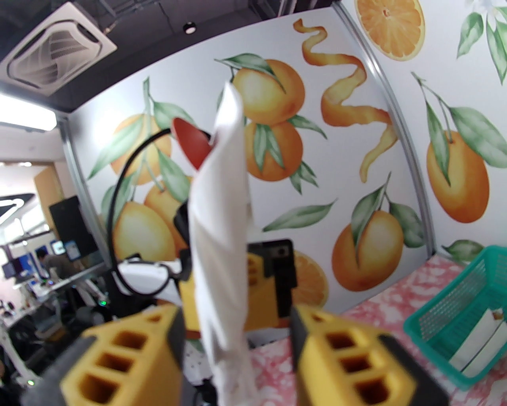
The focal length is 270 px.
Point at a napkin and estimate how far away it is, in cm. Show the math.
Location: (219, 200)
Edge pixels: (191, 246), (246, 244)
Size in the image = sqrt((246 - 191)**2 + (246 - 244)**2) = 55 px
Actual size ~ 2.6 cm
Distance = focal length * actual size / size in the image = 270 * 2.6 / 55 = 12.8 cm
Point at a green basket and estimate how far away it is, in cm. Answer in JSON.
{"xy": [439, 327], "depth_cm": 38.6}
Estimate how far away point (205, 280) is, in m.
0.119
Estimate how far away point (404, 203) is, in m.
0.748
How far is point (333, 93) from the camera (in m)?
0.726
